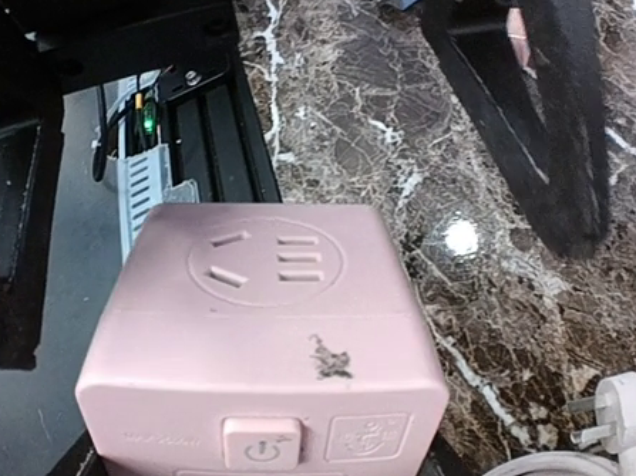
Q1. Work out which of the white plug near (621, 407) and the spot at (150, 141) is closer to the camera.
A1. The white plug near (621, 407).

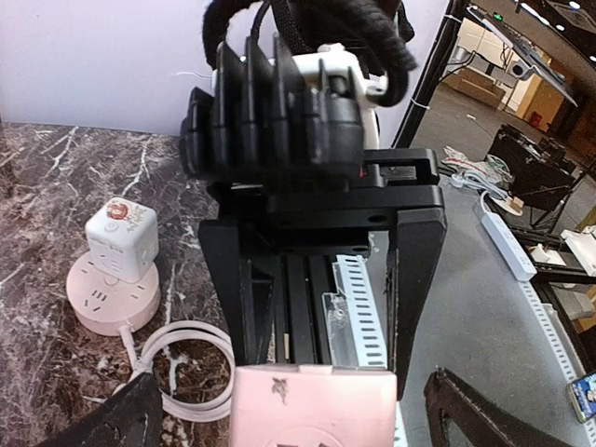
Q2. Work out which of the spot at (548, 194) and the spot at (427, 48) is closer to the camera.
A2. The spot at (427, 48).

